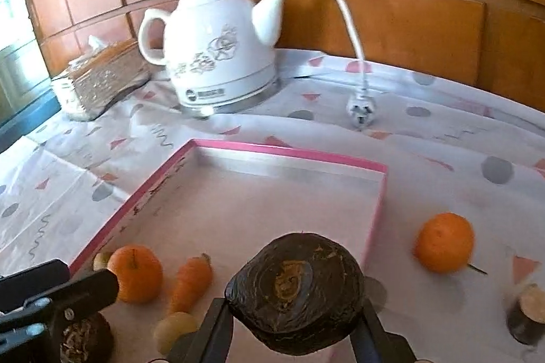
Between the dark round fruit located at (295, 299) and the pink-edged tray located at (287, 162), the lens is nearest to the dark round fruit.
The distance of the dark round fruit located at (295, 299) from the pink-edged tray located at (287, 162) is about 18 cm.
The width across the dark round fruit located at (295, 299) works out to 4 cm.
